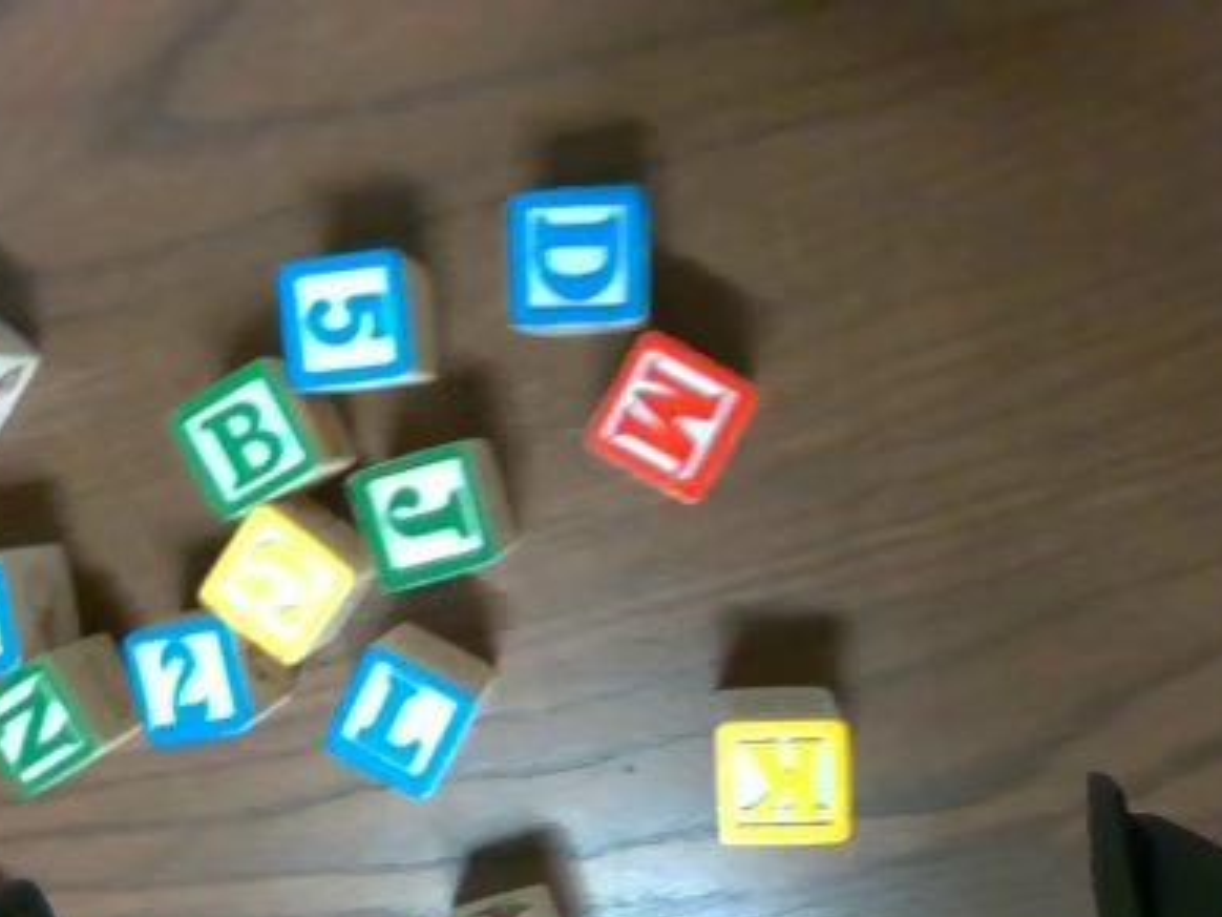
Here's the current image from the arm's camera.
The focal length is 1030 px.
<question>A sideways reach starts at the blue-faced cube at x=574, y=225 and ends at the yellow cube at x=288, y=581. Which image direction is that, left or right?</question>
<answer>Left.</answer>
<question>Which way, rightward or leftward in the camera's view, must the yellow cube at x=288, y=581 be slid to knock into the blue-faced cube at x=574, y=225?</question>
<answer>Rightward.</answer>
